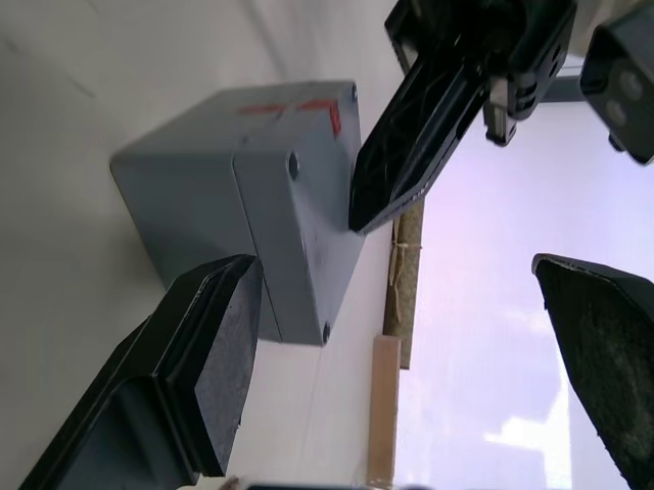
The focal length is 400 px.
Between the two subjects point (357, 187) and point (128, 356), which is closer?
point (128, 356)

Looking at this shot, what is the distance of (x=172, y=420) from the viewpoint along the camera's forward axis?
61 mm

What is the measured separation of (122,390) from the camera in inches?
2.22

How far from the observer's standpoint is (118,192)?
0.114 meters

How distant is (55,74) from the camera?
9.5 cm

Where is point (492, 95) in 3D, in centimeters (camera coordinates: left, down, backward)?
(-5.8, -5.2, -14.1)

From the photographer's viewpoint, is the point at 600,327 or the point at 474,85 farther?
the point at 474,85

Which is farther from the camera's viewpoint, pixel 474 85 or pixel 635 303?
pixel 474 85

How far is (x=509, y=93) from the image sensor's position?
0.442ft

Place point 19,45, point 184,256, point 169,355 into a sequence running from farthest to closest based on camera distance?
point 184,256 → point 19,45 → point 169,355

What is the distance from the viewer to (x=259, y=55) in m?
0.193

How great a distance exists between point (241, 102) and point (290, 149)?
0.183 ft

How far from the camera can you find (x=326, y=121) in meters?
0.119

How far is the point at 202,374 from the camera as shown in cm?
6.1

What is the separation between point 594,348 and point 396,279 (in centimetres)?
58.8

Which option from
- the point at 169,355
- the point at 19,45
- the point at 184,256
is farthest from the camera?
the point at 184,256

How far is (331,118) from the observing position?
0.123m

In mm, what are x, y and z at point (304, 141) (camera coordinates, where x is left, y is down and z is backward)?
(6, -25, -101)

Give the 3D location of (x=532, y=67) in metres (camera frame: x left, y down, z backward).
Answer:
(-0.063, -0.054, -0.124)

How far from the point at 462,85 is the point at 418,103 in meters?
0.016

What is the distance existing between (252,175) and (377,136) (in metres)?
0.066

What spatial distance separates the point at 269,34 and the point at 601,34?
14.7 centimetres

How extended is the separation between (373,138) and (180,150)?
0.237ft
